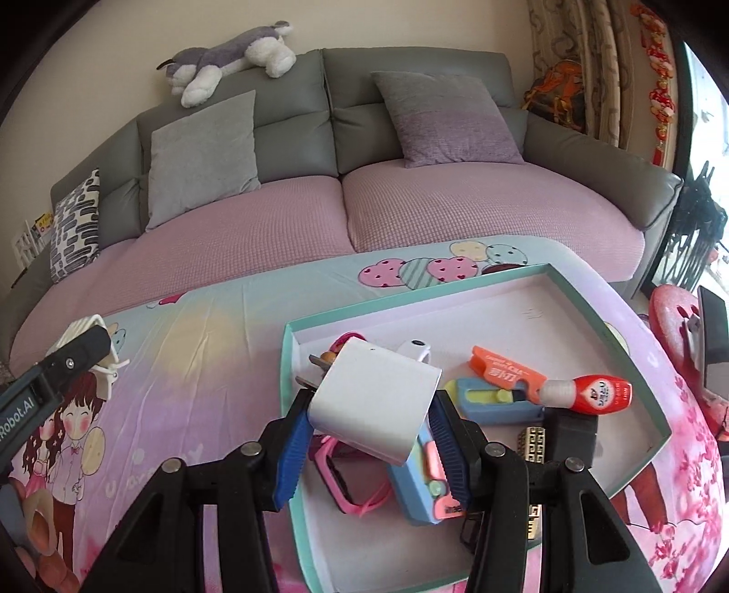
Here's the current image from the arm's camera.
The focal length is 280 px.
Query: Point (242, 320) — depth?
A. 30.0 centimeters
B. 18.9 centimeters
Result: A.
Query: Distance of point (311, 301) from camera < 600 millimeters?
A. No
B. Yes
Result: B.
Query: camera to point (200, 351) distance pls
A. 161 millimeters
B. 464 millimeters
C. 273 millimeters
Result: C.
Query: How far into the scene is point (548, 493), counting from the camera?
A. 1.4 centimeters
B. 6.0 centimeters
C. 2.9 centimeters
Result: B.
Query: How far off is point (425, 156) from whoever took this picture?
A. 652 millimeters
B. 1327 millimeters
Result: A.
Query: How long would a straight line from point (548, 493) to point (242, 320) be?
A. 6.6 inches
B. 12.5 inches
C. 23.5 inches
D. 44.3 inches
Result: B.
